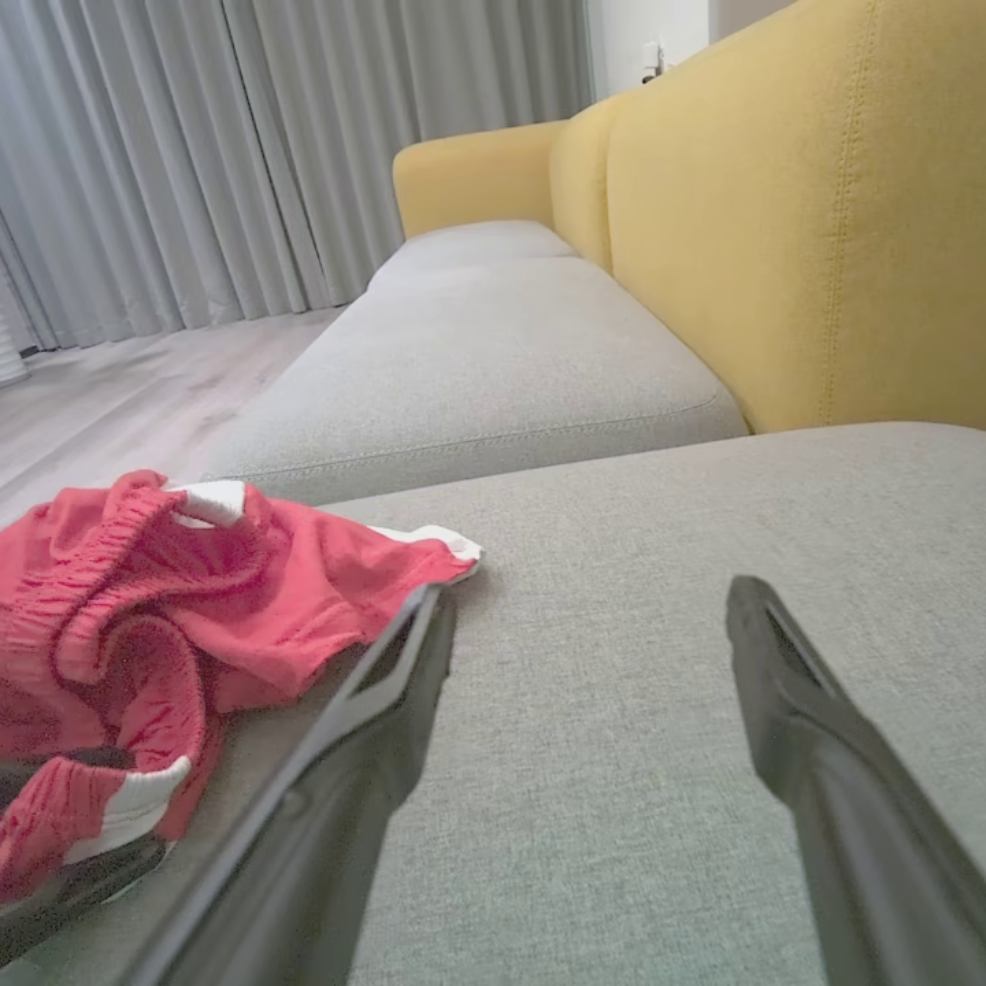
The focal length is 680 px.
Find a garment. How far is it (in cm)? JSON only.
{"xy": [158, 607], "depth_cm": 21.8}
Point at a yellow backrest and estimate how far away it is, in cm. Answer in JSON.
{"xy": [882, 173], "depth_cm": 50.7}
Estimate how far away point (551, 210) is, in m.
2.61
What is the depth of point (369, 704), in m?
0.08
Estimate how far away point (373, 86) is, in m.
3.08
